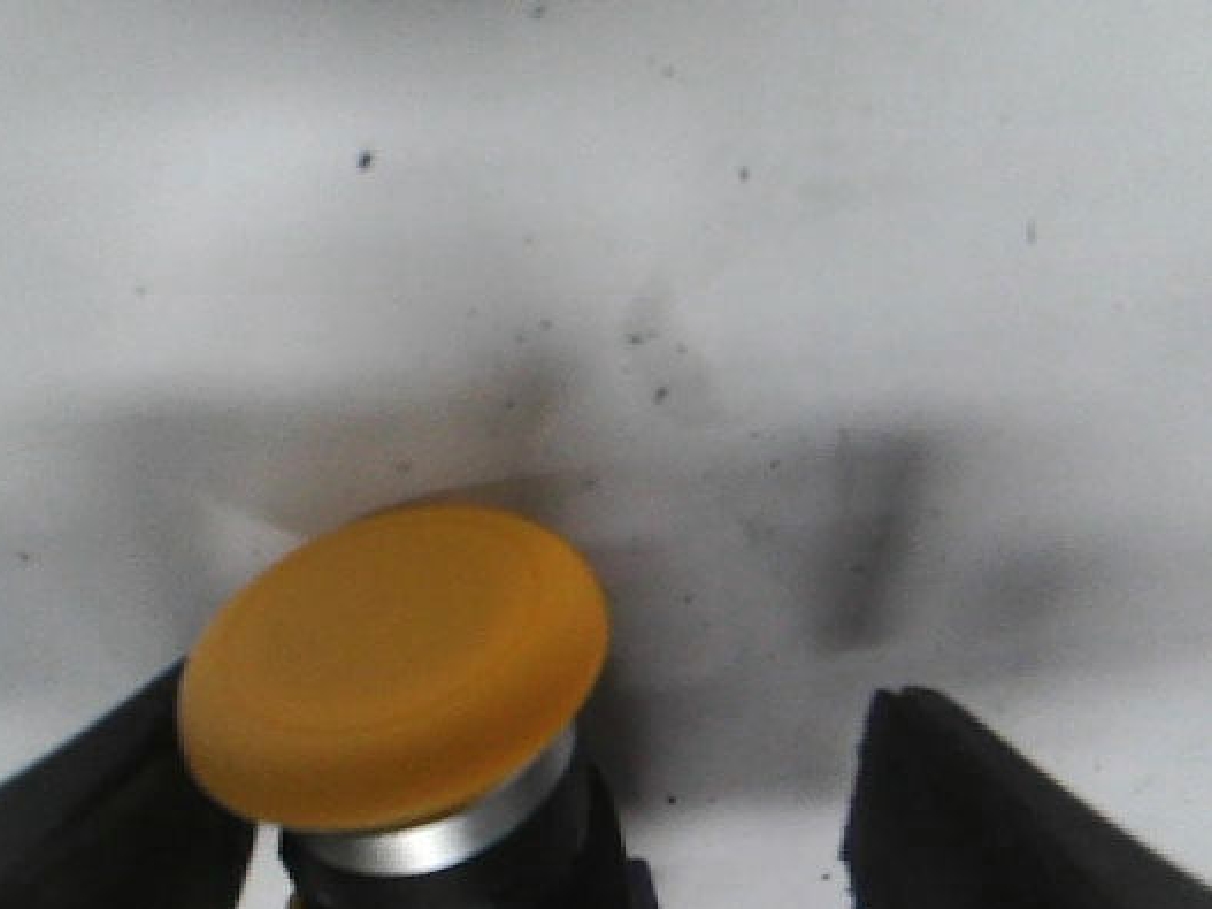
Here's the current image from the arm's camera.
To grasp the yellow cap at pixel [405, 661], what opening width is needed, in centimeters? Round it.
Something like 4 cm.
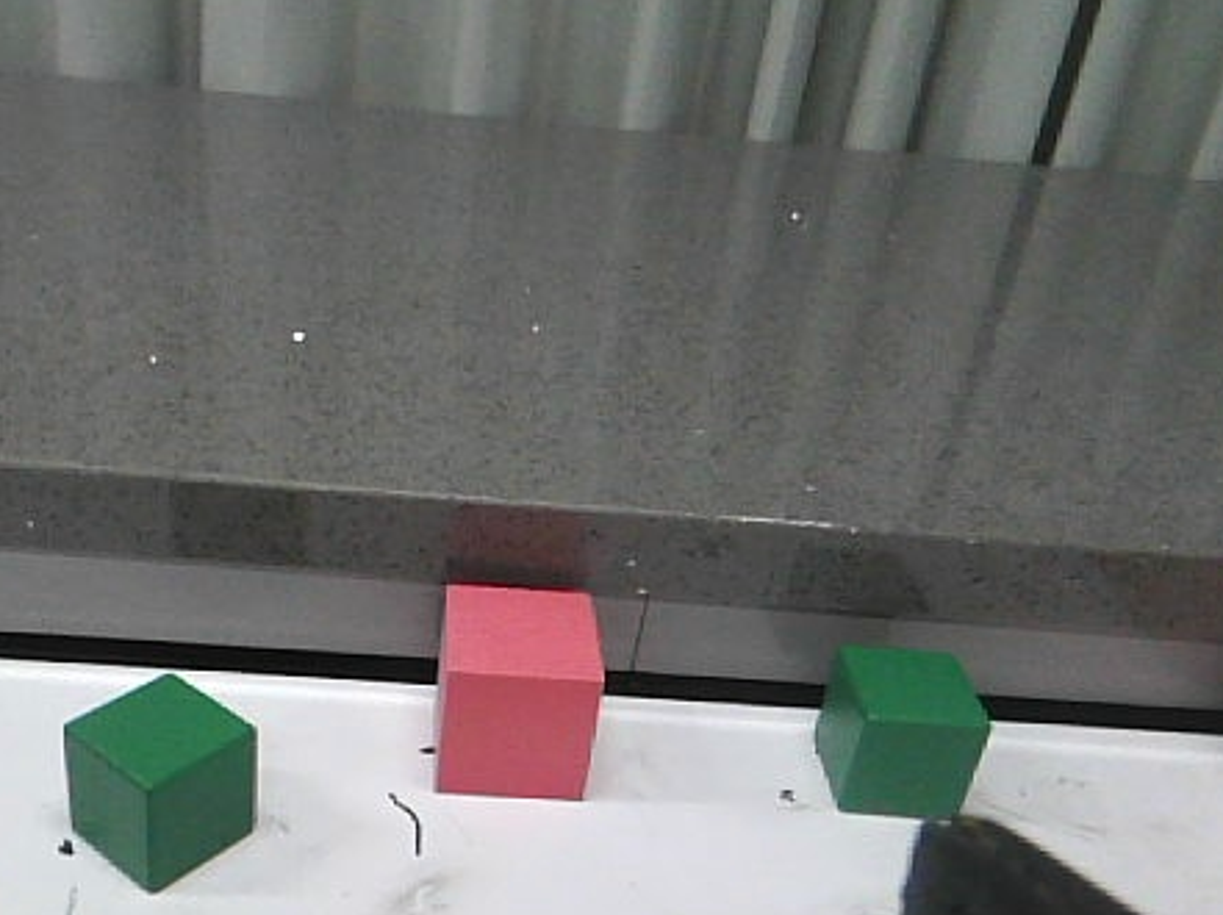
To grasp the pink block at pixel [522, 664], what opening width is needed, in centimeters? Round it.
Something like 6 cm.
